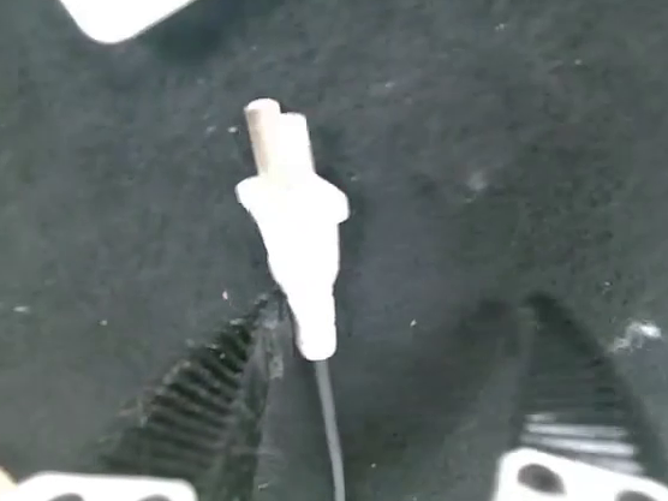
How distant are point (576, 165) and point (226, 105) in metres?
0.076

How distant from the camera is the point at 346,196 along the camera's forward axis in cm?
11.5

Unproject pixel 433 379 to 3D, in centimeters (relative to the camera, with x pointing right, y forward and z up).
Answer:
(2.5, 13.9, -3.3)

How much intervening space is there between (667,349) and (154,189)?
13.7 cm

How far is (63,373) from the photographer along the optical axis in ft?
0.406

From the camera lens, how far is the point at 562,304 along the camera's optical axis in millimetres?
136

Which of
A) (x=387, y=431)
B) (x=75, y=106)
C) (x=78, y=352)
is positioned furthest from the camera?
(x=387, y=431)

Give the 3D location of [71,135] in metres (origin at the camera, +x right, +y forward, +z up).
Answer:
(-0.049, 0.103, 0.022)

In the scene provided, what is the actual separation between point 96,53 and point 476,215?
0.273 feet

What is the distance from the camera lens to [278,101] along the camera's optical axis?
10.6 cm

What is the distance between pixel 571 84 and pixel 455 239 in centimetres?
4.0

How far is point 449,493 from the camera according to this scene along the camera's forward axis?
0.517 ft

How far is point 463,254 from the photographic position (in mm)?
125

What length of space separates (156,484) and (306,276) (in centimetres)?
4.8

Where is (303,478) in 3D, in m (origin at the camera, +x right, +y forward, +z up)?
(-0.008, 0.147, -0.060)

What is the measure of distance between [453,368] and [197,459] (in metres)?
0.075

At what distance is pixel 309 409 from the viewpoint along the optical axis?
0.452 ft

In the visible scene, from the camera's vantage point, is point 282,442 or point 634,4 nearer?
point 634,4

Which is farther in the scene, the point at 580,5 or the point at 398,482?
the point at 398,482

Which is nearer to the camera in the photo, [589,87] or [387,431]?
[589,87]

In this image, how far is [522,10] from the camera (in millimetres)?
105

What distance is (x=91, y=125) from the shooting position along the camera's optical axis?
10.3cm

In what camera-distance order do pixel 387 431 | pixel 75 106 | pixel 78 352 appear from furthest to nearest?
pixel 387 431
pixel 78 352
pixel 75 106
